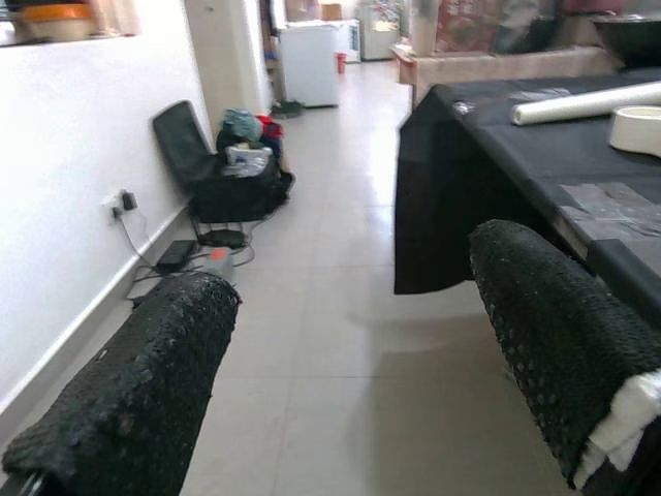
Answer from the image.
I need the actual distance from the spot at (636,163) to the spot at (374,451), not the on-screen one. Give it in cm. Digits only.

72.4

Is the spot at (573,310) farther from the camera than the spot at (636,163), or is it the other way around?

spot at (636,163)

Does the spot at (374,451) or the spot at (517,162) sit farther from the camera?

spot at (374,451)

How far away does the spot at (174,455) sit from the point where this was shot? Give it in cm. Digits only.

6.9

From the spot at (331,476), how far is the spot at (573,310)? Give it in cm. Digits only.

89.5

Would you say the spot at (112,293) is behind the spot at (331,476), depth-wise, from the camera's view?

yes

